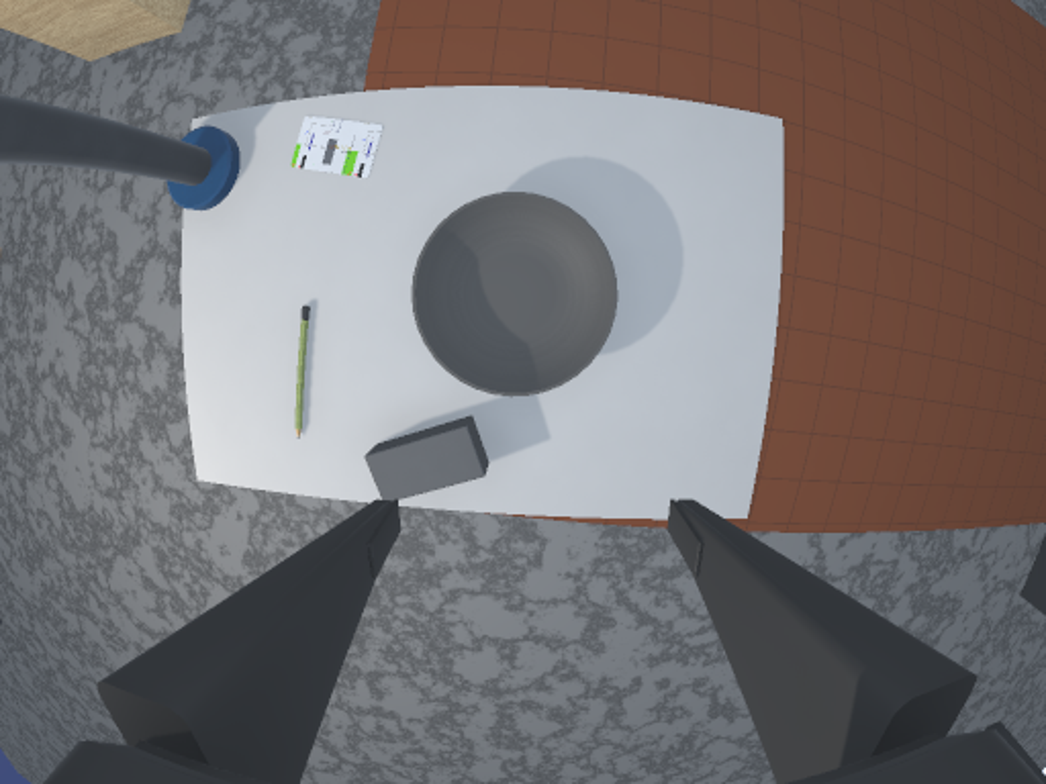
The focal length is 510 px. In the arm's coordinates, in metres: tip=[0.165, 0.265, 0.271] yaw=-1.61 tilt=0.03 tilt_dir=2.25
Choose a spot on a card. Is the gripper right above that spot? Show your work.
Card: pixel (336, 145)
Where the gripper would land: (537, 363)
Offset right in the picture ≈ -0.190 m
Offset up in the picture ≈ 0.210 m
Picture right, in the arm's axes = (cos(yaw), sin(yaw)) = (cos(-1.61), sin(-1.61)) = (-0.039, -0.999)
Picture up, in the arm's axes = (-sin(yaw), cos(yaw)) = (0.999, -0.039)
Move = offset right * picture right + offset up * picture up = -0.190 * (-0.039, -0.999) + 0.210 * (0.999, -0.039) = (0.217, 0.182) m
Goal = tip + move = (0.165, 0.265) + (0.217, 0.182) = (0.382, 0.447) m
Length of the move = sqrt(0.217^2 + 0.182^2) = 0.283 m
Lined up (within 0.02 m)? 0.283 >= 0.02, so no
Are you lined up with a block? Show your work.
Block: pixel (428, 460)
Where the gripper would land: (537, 363)
Offset right in the picture ≈ -0.097 m
Offset up in the picture ≈ -0.083 m
Picture right, in the arm's axes = (cos(yaw), sin(yaw)) = (cos(-1.61), sin(-1.61)) = (-0.039, -0.999)
Picture up, in the arm's axes = (-sin(yaw), cos(yaw)) = (0.999, -0.039)
Move = offset right * picture right + offset up * picture up = -0.097 * (-0.039, -0.999) + (-0.083) * (0.999, -0.039) = (-0.079, 0.100) m
Goal = tip + move = (0.165, 0.265) + (-0.079, 0.100) = (0.086, 0.365) m
Length of the move = sqrt((-0.079)^2 + 0.100^2) = 0.127 m
Lined up (within 0.02 m)? 0.127 >= 0.02, so no
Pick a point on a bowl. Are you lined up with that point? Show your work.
Bowl: pixel (513, 295)
Where the gripper would land: (537, 363)
Offset right in the picture ≈ -0.021 m
Offset up in the picture ≈ 0.059 m
Picture right, in the arm's axes = (cos(yaw), sin(yaw)) = (cos(-1.61), sin(-1.61)) = (-0.039, -0.999)
Picture up, in the arm's axes = (-sin(yaw), cos(yaw)) = (0.999, -0.039)
Move = offset right * picture right + offset up * picture up = -0.021 * (-0.039, -0.999) + 0.059 * (0.999, -0.039) = (0.060, 0.019) m
Goal = tip + move = (0.165, 0.265) + (0.060, 0.019) = (0.225, 0.284) m
Length of the move = sqrt(0.060^2 + 0.019^2) = 0.063 m
Lined up (within 0.02 m)? 0.063 >= 0.02, so no
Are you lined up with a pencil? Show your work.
Pencil: pixel (301, 368)
Where the gripper would land: (537, 363)
Offset right in the picture ≈ -0.228 m
Offset up in the picture ≈ -0.005 m
Picture right, in the arm's axes = (cos(yaw), sin(yaw)) = (cos(-1.61), sin(-1.61)) = (-0.039, -0.999)
Picture up, in the arm's axes = (-sin(yaw), cos(yaw)) = (0.999, -0.039)
Move = offset right * picture right + offset up * picture up = -0.228 * (-0.039, -0.999) + (-0.005) * (0.999, -0.039) = (0.004, 0.228) m
Goal = tip + move = (0.165, 0.265) + (0.004, 0.228) = (0.169, 0.493) m
Length of the move = sqrt(0.004^2 + 0.228^2) = 0.228 m
Lined up (within 0.02 m)? 0.228 >= 0.02, so no
